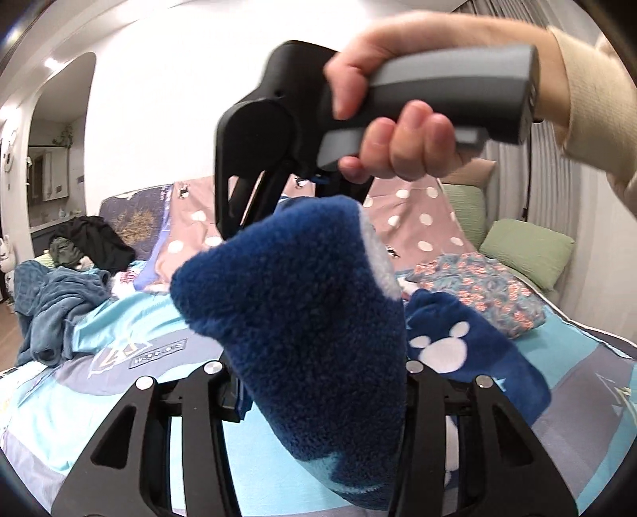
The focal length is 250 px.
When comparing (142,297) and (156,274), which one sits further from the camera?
(156,274)

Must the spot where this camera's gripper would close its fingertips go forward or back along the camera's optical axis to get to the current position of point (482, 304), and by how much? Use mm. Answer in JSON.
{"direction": "forward", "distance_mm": 185}

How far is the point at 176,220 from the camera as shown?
1.033 metres

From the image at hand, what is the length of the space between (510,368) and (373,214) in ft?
3.106

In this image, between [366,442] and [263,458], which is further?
[263,458]

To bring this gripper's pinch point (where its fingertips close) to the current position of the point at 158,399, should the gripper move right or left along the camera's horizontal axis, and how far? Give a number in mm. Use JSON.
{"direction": "left", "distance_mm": 52}

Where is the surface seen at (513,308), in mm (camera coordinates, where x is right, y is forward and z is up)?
(333, 304, -83)

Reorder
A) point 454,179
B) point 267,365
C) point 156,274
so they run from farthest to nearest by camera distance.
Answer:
point 454,179
point 156,274
point 267,365

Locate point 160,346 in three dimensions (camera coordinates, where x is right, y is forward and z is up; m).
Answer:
(-0.328, 0.421, -0.186)

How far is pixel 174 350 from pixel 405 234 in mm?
981

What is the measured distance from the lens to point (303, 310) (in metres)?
0.060

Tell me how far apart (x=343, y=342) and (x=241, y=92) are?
4.732 ft

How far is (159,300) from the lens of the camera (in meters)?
0.619

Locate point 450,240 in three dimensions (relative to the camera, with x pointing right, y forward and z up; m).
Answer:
(0.647, 1.033, 0.086)

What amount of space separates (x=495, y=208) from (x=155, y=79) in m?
2.296

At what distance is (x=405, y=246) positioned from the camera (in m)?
0.982

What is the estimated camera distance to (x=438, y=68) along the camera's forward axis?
0.220 feet

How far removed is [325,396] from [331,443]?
0.075 feet

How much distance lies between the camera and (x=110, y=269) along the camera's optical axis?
2.464 ft

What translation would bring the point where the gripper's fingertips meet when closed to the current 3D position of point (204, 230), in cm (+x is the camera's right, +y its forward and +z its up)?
(-49.5, 88.1, 16.0)

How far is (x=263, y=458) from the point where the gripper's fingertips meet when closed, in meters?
0.175

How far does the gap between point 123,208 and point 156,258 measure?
45.8 cm

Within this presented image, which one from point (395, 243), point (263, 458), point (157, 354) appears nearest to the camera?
point (263, 458)

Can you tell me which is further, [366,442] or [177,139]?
[177,139]

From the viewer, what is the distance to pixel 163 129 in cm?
107.0

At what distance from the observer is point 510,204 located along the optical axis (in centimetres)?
110.0

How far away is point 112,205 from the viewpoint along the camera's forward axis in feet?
3.267
